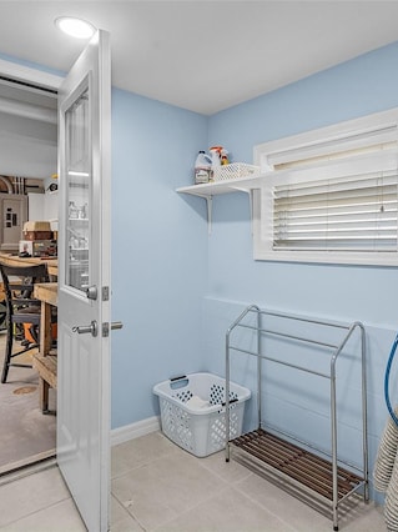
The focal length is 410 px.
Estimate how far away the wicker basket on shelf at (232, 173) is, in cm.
242.8
